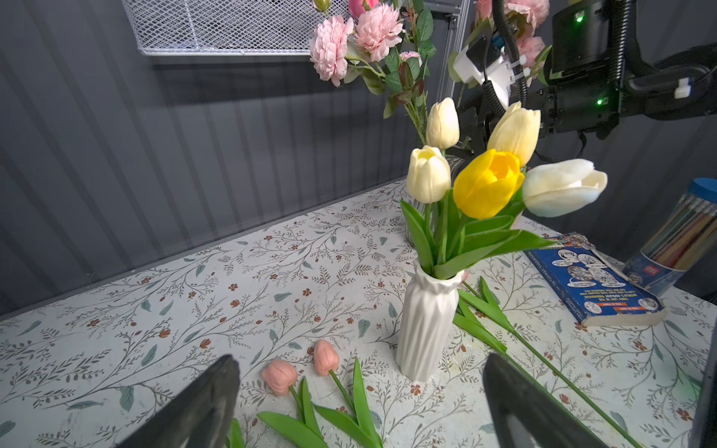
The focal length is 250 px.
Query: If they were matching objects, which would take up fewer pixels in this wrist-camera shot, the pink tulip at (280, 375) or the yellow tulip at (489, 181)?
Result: the pink tulip
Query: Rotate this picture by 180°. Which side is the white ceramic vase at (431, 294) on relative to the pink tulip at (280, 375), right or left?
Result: left
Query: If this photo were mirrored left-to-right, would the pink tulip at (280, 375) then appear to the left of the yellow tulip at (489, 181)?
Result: no
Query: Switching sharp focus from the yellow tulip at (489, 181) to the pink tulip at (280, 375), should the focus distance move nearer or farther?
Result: farther
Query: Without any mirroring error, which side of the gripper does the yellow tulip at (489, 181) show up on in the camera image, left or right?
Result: right
